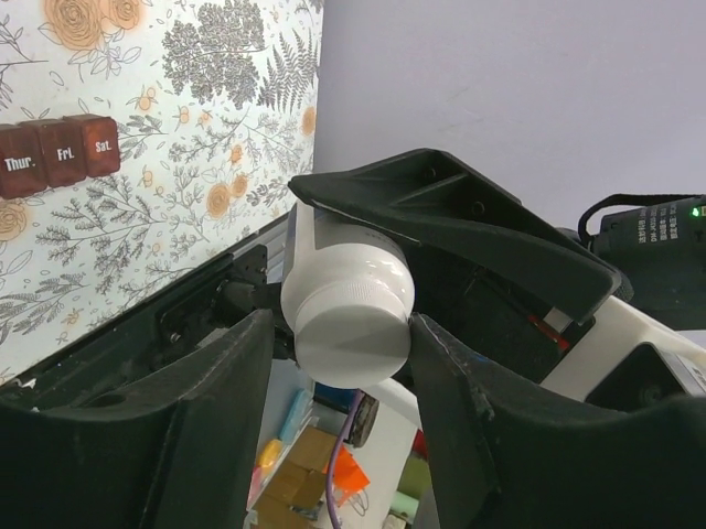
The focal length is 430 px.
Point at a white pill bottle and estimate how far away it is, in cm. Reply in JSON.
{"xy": [346, 278], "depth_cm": 14.0}
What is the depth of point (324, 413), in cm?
268.4
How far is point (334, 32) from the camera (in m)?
0.608
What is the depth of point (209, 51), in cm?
39.8
